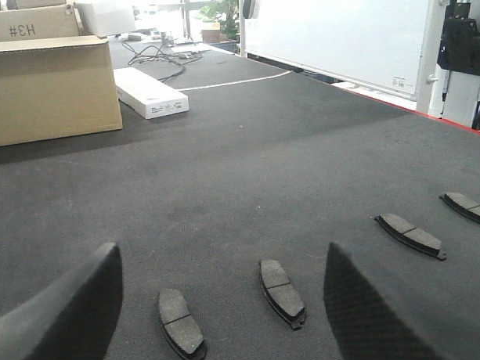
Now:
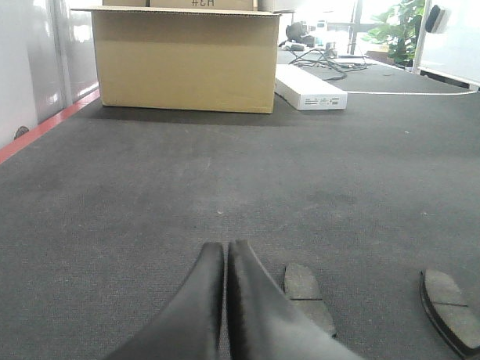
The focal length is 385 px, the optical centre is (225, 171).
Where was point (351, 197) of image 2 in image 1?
[203, 207]
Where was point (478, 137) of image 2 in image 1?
[293, 120]
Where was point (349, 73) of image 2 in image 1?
[187, 66]
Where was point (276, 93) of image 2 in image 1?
[122, 103]
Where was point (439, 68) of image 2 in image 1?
[261, 50]
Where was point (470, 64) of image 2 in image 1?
[283, 46]
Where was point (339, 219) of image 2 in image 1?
[196, 232]
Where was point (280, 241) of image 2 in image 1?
[151, 269]
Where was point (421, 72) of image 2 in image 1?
[248, 55]
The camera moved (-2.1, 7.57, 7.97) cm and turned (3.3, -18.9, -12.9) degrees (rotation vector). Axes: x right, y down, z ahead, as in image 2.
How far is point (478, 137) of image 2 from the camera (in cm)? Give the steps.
Same point in image 1: (293, 120)
Lens distortion: small
Without the rotation = (293, 120) rotated by (-3.3, 18.9, 12.9) degrees = (445, 171)
Shift in y = 171 - 137 = 34 px
Pixels from centre = 171 - 171 = 0 px
Depth = (focal length × move down - pixels from centre × move ahead) / shift = (385 × 7.57 - 0 × 7.97) / 34 = (2914.45 - 0) / 34 = 2914.45 / 34 = 85.7 cm
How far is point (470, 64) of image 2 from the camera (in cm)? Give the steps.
Same point in image 1: (283, 46)
Lens distortion: small
Without the rotation = (283, 46) rotated by (-3.3, 18.9, 12.9) degrees = (450, 89)
Shift in y = 89 - 64 = 25 px
Pixels from centre = 89 - 171 = -82 px
Depth = (focal length × move down - pixels from centre × move ahead) / shift = (385 × 7.57 - (-82) × 7.97) / 25 = (2914.45 - (-653.54)) / 25 = 3567.99 / 25 = 142.7 cm
